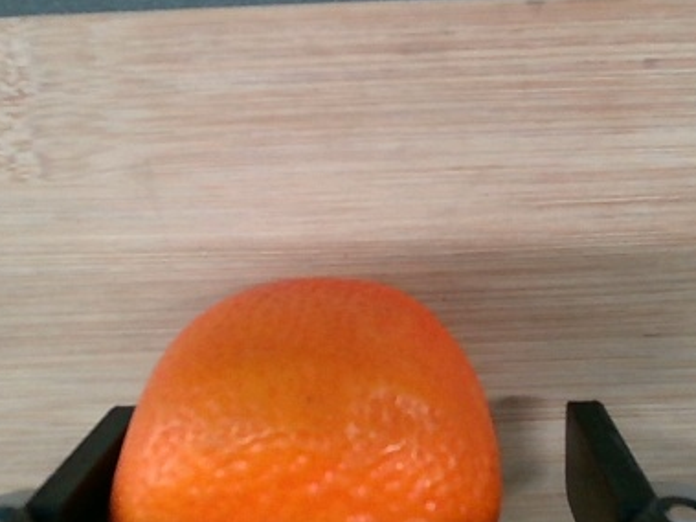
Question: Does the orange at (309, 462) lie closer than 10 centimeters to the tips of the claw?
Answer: yep

